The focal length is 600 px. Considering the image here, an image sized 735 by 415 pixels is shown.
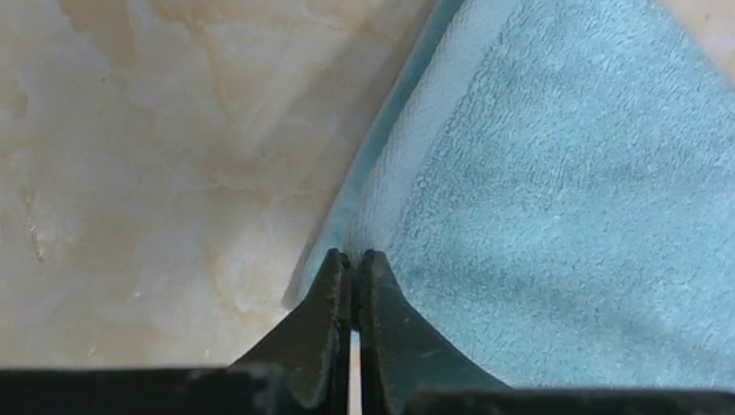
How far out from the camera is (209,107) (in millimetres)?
166

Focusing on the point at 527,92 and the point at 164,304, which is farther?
the point at 527,92

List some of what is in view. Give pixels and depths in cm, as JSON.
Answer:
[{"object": "light blue towel", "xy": [618, 204], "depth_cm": 22.0}]

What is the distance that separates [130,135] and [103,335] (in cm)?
5.8

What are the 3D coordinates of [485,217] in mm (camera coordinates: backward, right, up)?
(-200, 39, -3)

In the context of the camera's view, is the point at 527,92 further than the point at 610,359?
No

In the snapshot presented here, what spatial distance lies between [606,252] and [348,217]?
0.10m

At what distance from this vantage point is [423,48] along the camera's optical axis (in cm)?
18.6

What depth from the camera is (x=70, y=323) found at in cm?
16.4

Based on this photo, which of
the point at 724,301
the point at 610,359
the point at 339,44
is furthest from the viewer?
the point at 724,301

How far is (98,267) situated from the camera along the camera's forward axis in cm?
16.3

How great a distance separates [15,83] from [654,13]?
0.20 m

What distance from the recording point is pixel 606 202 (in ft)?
0.72

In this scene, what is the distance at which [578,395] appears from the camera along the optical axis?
3.3 cm

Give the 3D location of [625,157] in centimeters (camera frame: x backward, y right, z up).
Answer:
(-21.6, 9.3, 1.8)

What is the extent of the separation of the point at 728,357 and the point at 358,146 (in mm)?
200

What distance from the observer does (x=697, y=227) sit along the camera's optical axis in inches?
9.35

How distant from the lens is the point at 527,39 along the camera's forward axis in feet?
0.63
